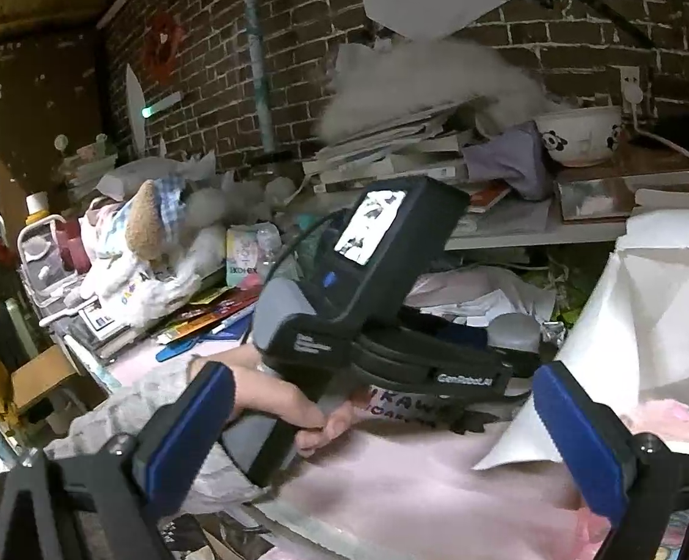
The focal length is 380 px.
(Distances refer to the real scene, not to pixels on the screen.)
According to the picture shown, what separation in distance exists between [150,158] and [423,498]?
88.2cm

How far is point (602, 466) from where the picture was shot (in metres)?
0.062

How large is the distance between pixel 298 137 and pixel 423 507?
0.872 meters

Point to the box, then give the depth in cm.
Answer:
(685, 272), 14.9 cm

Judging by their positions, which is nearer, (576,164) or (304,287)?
(304,287)

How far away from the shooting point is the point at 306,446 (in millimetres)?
205

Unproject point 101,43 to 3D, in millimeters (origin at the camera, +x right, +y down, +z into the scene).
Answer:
(-1285, -1144, 1311)

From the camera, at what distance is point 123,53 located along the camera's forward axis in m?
1.215

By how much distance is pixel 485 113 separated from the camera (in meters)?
0.478

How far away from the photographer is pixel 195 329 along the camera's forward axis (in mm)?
441

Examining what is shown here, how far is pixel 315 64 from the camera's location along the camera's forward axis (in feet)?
2.550

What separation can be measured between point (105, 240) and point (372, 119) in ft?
1.444

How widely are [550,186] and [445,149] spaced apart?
149 mm

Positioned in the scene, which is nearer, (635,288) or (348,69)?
(635,288)

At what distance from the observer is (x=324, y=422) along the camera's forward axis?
0.206 metres

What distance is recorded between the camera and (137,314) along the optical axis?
0.432 m

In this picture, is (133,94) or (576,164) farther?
(133,94)

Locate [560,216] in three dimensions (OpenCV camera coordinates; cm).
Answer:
(22.8, -6.6, 34.5)
